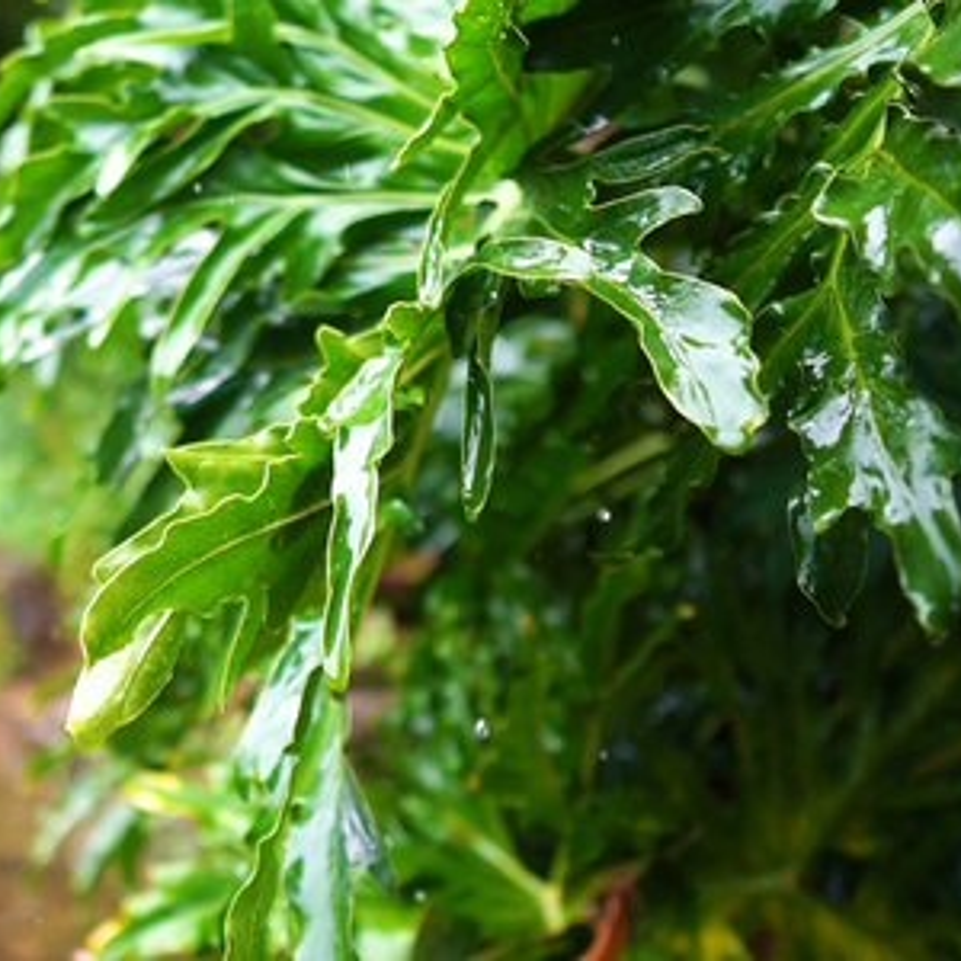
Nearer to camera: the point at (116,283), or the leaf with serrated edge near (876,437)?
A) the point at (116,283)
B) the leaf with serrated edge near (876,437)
B)
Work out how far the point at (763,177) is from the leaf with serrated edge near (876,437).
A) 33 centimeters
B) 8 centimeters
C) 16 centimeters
C)
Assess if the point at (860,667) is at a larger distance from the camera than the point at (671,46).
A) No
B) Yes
B)
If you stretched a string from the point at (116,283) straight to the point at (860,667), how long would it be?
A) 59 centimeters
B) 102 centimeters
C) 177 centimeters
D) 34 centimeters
A)
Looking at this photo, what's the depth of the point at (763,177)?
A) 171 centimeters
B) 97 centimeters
B)
